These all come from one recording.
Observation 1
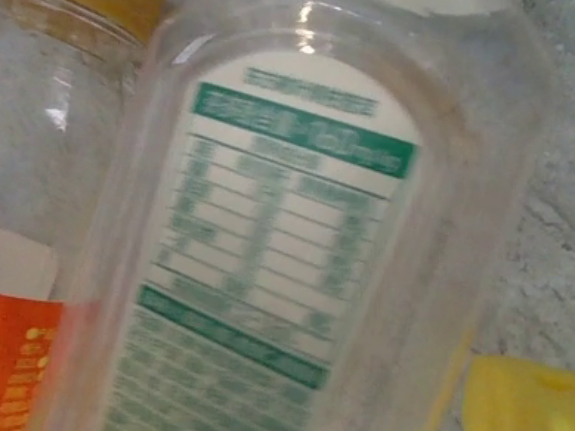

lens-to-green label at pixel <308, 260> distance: 0.070 m
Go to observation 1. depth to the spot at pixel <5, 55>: 0.103 m
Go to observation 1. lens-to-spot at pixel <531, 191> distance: 0.118 m
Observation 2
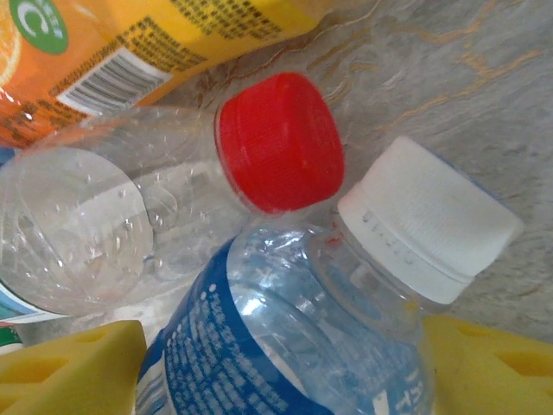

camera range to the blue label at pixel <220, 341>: 0.062 m
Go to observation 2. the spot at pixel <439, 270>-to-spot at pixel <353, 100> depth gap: 0.049 m
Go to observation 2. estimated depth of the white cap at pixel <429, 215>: 0.057 m
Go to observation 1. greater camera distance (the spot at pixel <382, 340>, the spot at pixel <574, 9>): the spot at pixel <574, 9>
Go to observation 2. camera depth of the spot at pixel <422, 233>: 0.058 m
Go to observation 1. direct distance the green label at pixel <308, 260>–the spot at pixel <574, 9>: 0.084 m
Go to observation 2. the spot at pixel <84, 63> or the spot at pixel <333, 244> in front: the spot at pixel <333, 244>
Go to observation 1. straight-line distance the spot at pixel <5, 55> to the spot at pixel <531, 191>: 0.105 m
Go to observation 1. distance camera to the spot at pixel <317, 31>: 0.074 m
